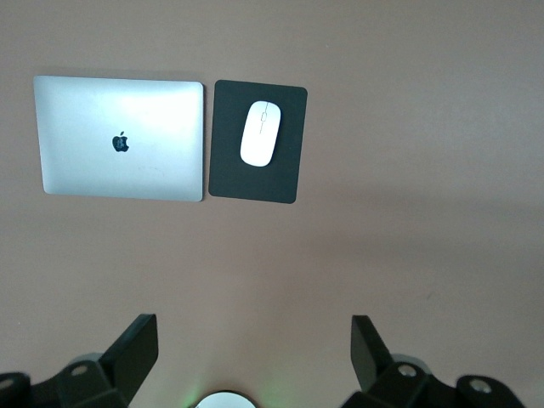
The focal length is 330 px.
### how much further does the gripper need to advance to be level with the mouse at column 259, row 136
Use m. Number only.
0.424

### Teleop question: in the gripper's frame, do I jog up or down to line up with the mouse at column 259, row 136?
up

